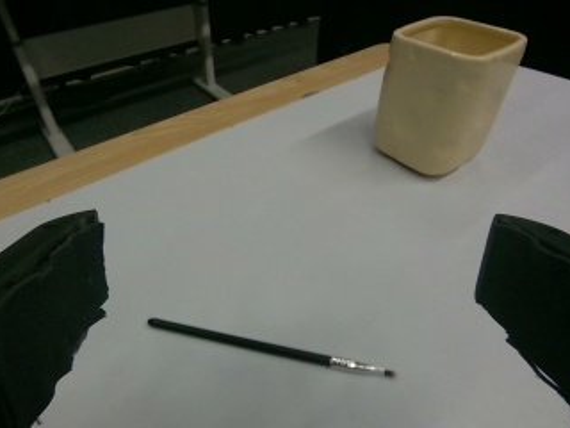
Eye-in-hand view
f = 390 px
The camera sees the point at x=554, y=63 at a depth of 893 millimeters.
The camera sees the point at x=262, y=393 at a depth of 211 millimeters.
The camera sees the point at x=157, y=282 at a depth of 264 millimeters.
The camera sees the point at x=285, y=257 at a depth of 286 millimeters.
